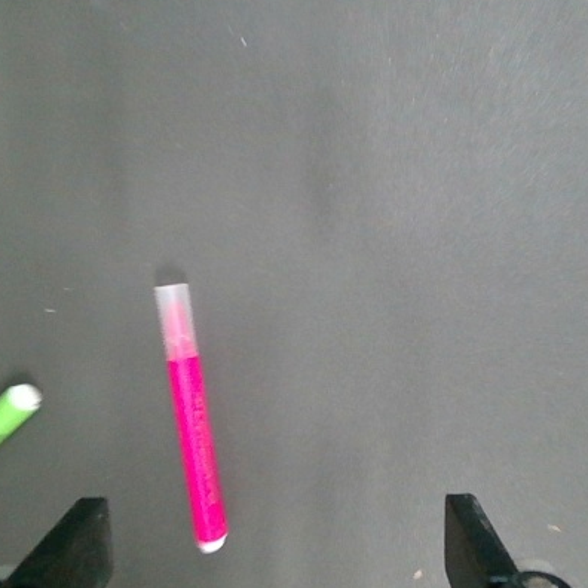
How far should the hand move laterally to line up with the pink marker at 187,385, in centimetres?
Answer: left 5.2 cm
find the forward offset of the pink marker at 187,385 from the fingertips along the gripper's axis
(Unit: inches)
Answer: ~4.6 in
